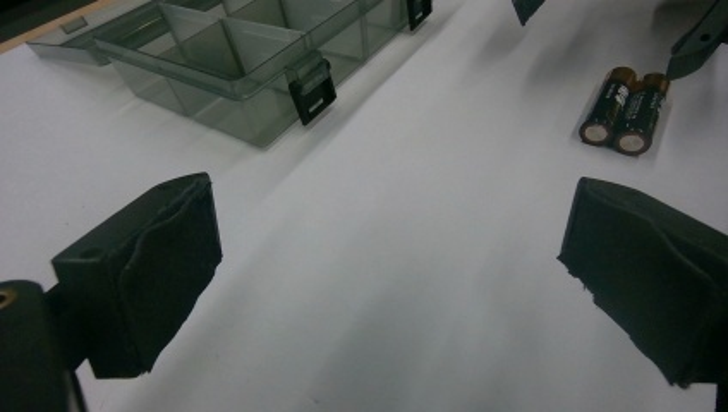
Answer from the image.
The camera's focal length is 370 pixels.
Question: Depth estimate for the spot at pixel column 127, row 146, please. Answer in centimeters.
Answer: 21.3

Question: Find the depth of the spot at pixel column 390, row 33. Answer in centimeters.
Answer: 25.2

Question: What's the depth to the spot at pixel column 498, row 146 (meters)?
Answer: 0.180

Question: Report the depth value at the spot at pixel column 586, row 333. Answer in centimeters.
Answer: 12.0

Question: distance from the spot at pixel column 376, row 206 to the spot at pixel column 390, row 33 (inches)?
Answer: 5.8

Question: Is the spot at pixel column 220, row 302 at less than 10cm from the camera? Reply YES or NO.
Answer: NO

